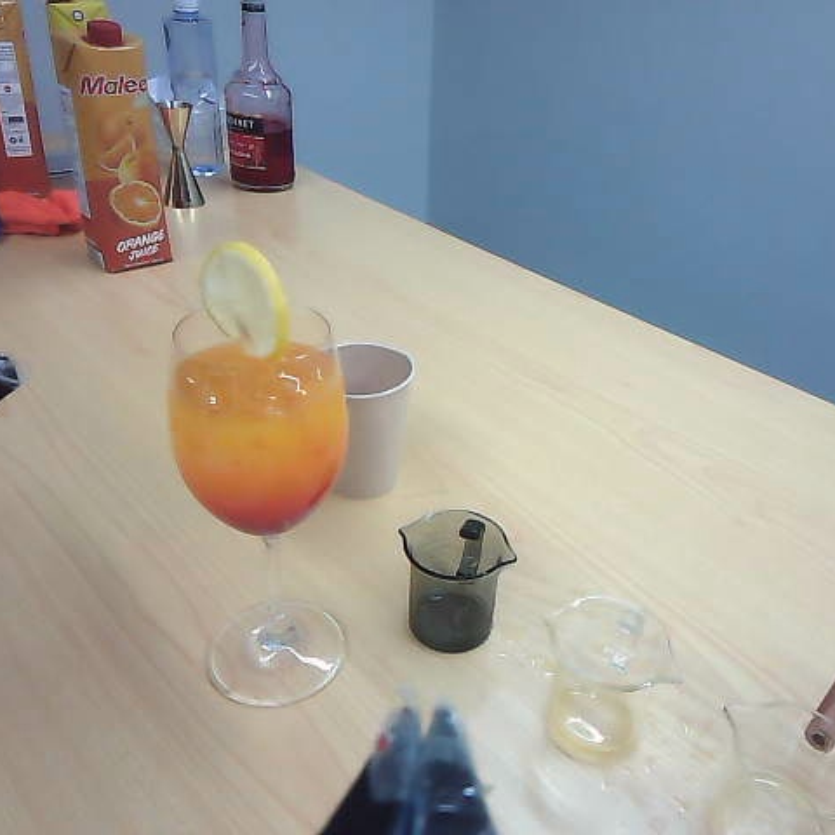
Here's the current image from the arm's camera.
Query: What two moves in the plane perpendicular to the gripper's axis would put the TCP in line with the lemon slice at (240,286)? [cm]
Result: left by 11.3 cm, then down by 5.5 cm
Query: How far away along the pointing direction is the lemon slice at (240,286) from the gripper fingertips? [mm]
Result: 268 mm
